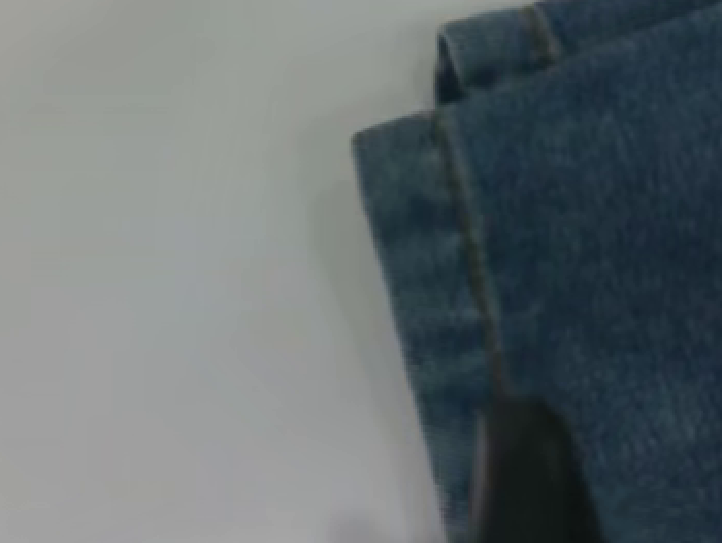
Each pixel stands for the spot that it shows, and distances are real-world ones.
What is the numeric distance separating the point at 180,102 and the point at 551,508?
139 millimetres

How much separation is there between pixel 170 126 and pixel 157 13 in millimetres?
22

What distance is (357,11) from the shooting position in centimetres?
22.0

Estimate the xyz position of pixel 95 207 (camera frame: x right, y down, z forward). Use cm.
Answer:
(-4.8, -1.2, 22.6)

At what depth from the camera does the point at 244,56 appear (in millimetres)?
223

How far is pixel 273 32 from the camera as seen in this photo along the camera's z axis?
0.22 m

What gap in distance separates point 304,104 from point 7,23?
62 mm

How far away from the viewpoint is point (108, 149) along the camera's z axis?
22.7 cm

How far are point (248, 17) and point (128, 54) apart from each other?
0.077 ft

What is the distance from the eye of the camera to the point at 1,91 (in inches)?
9.24

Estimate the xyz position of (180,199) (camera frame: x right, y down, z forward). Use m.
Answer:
(-0.032, -0.013, 0.222)

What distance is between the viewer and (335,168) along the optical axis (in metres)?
0.22

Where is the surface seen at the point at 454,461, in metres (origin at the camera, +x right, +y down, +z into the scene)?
(0.015, 0.030, 0.205)

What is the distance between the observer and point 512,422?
0.396ft

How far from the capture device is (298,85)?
22.0cm

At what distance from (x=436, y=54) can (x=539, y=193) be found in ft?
0.10

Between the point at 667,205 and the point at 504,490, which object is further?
the point at 667,205

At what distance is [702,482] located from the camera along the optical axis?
189 mm

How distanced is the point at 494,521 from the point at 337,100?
127 millimetres
